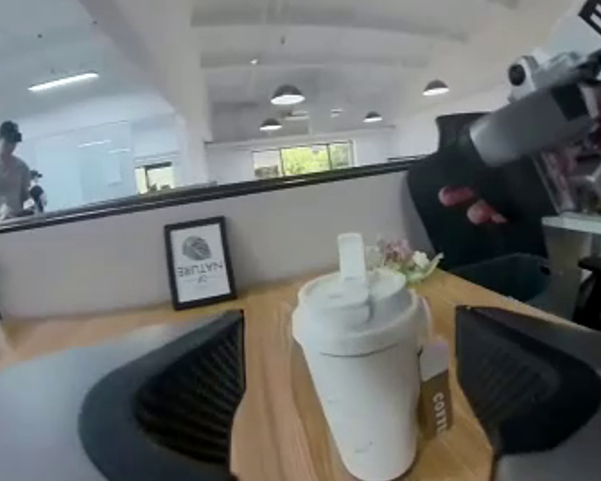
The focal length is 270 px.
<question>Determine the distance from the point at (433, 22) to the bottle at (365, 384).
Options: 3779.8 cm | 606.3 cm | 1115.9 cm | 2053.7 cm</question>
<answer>606.3 cm</answer>
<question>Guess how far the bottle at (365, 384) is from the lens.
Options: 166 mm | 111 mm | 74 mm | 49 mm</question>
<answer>166 mm</answer>
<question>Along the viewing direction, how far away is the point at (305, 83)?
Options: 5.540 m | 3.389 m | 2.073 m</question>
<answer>5.540 m</answer>
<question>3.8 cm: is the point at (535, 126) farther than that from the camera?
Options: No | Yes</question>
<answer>Yes</answer>
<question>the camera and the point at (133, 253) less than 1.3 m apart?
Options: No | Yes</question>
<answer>Yes</answer>
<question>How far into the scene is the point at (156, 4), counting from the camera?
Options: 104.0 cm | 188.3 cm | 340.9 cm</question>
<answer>188.3 cm</answer>
